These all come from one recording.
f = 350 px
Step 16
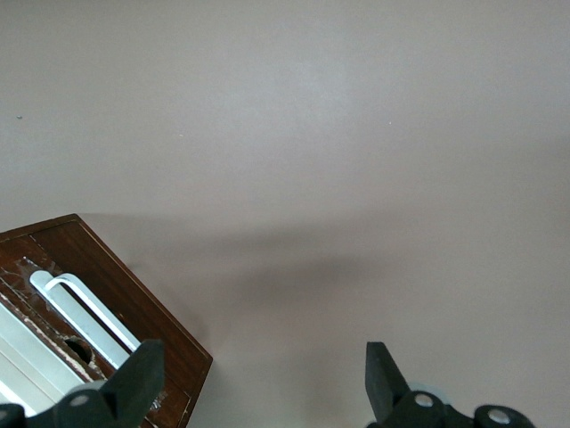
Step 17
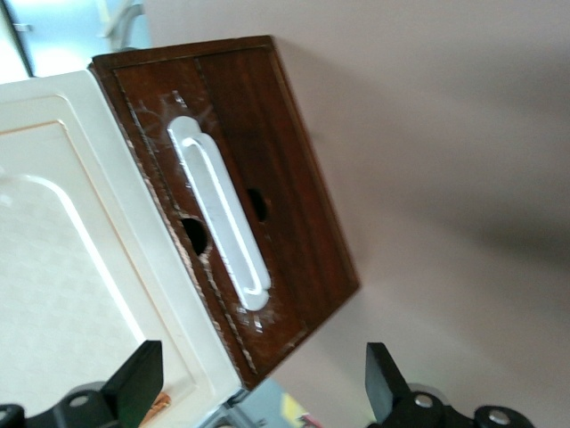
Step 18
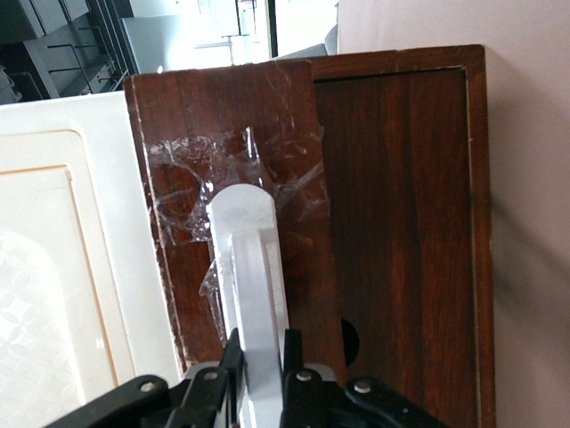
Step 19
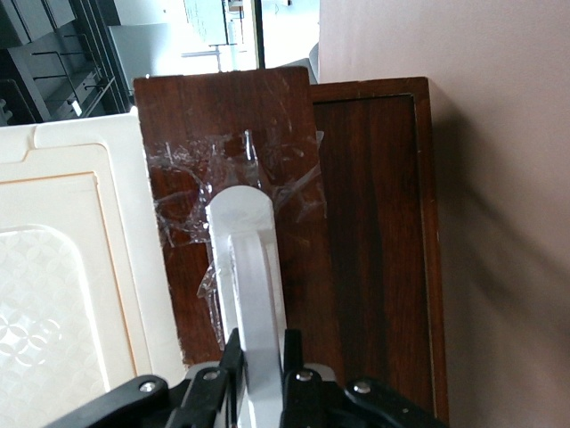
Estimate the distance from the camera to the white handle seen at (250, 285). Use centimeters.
14
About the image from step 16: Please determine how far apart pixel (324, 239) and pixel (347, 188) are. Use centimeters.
9
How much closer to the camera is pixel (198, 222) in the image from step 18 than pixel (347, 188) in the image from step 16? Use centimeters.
40
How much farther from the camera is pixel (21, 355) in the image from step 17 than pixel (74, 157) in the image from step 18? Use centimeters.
6
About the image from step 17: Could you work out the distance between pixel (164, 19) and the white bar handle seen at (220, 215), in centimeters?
40
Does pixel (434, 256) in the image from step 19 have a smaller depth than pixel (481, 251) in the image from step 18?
nope
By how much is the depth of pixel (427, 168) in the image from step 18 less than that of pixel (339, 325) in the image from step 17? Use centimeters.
36
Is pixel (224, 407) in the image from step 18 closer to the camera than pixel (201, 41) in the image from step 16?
yep
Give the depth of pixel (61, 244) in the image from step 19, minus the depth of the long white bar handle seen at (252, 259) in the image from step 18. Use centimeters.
10
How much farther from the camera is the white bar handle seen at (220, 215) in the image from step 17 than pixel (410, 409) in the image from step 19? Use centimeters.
24
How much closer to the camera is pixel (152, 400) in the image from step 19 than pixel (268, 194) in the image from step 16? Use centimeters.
47
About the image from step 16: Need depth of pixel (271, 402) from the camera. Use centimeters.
66
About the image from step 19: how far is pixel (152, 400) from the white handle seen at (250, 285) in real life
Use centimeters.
5
